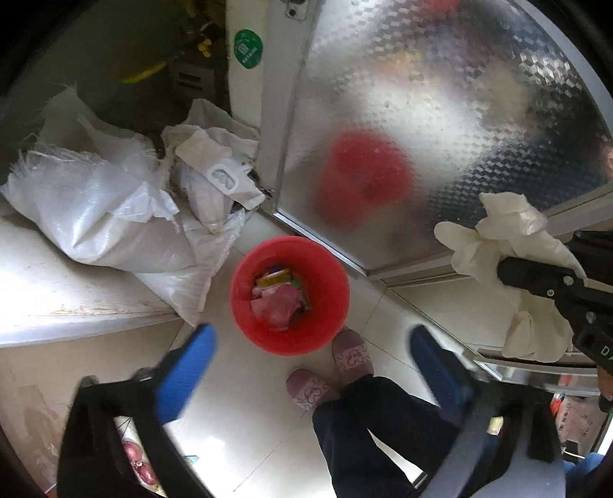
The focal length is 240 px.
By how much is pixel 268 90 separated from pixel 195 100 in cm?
14.7

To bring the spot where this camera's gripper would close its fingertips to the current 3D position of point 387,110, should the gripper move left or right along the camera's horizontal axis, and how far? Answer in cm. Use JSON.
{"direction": "right", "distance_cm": 7.2}

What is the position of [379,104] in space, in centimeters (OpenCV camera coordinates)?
(6.4, -14.3, 17.7)

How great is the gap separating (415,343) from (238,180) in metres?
0.41

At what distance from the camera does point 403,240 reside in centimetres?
36.7

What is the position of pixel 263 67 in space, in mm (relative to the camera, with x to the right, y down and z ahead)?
(-50, -205, 186)

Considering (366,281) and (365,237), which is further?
(366,281)

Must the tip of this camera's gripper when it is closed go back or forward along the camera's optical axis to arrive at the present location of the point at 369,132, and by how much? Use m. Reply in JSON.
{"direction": "forward", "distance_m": 0.085}

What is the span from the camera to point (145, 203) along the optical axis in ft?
0.72

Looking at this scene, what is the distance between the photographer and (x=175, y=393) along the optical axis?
0.07 meters

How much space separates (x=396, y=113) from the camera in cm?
17.6

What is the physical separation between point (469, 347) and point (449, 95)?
816mm

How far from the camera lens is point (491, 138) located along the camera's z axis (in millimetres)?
130

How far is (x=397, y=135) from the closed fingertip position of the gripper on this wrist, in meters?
0.19

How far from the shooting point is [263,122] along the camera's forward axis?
10.92 inches

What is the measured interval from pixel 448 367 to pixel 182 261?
0.48 metres

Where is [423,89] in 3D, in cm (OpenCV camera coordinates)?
(9.1, -13.6, 13.5)

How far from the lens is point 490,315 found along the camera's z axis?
36.6cm

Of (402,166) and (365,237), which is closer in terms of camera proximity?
(402,166)

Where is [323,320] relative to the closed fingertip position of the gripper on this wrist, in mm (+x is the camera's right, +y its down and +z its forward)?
(29, 101, 358)

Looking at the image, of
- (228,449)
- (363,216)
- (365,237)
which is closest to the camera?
(363,216)

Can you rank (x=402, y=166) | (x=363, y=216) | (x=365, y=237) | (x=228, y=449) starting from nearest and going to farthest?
(x=402, y=166) < (x=363, y=216) < (x=365, y=237) < (x=228, y=449)

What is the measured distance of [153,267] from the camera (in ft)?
1.20

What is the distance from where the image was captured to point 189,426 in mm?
507

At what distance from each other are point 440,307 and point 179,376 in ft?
1.87

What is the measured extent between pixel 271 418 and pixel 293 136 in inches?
27.74
